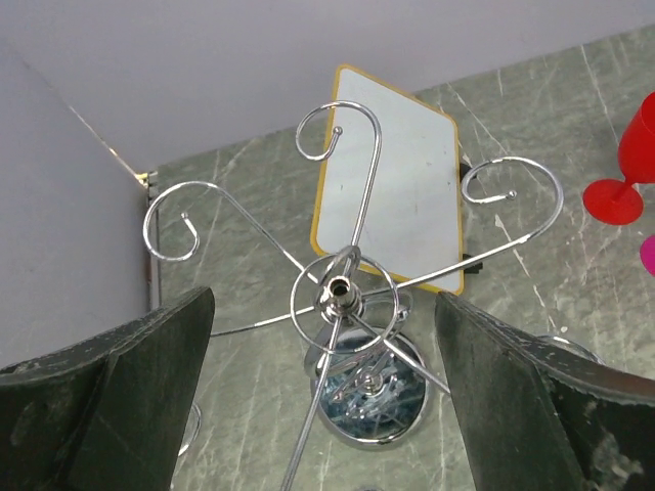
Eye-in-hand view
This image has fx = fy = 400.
| camera range to pixel (23, 328) (centimeters) | 38 |
| pixel (207, 140) distance from lens (centimeters) | 69 |
| pixel (91, 461) depth (centimeters) | 7 |
